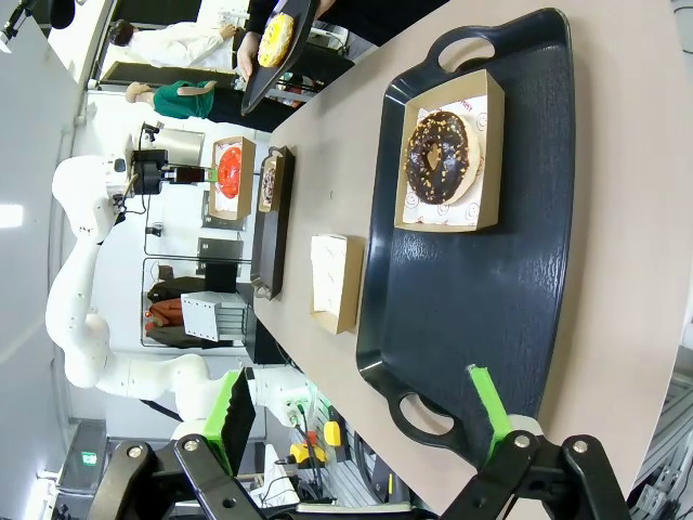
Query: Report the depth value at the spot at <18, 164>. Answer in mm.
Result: Depth: 2366 mm.
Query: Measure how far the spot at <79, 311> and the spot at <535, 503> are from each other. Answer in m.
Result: 0.893 m or so.
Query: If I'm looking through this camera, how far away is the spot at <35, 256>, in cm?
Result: Around 295.5 cm.
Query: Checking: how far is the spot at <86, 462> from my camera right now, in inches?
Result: About 133.0 in from the camera.
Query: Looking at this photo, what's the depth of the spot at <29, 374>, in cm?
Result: Maybe 273.6 cm.
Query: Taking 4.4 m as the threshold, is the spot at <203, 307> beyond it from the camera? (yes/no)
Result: no
